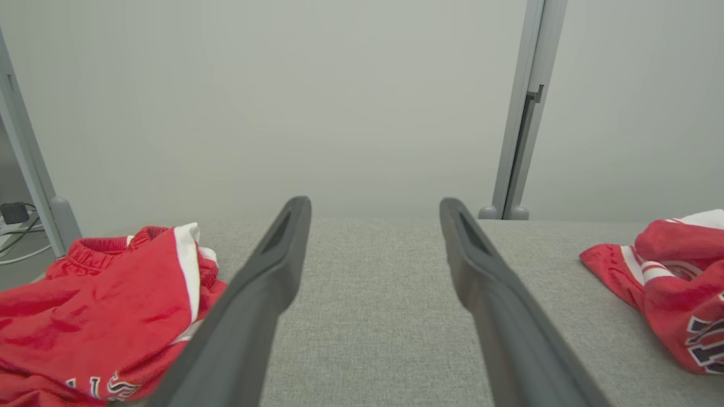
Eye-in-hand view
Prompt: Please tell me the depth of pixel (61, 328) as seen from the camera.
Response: 9.8 in

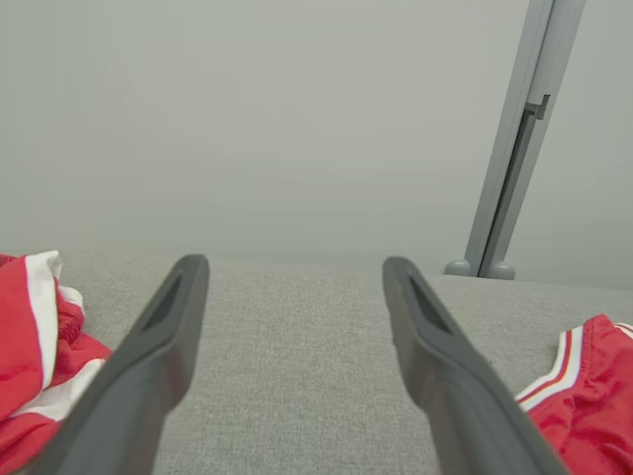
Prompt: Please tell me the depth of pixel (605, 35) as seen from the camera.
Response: 23.2 in

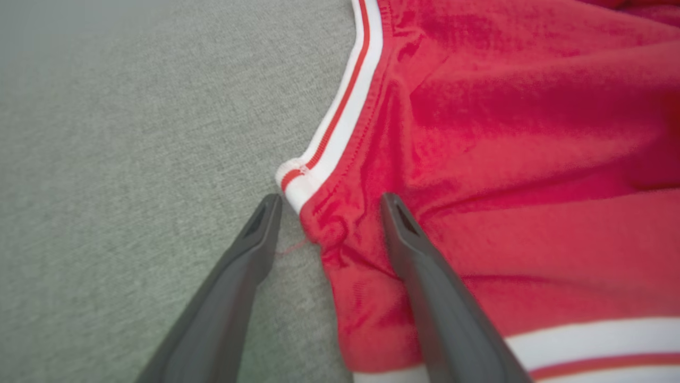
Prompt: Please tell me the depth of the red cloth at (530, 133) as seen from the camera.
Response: 4.2 in

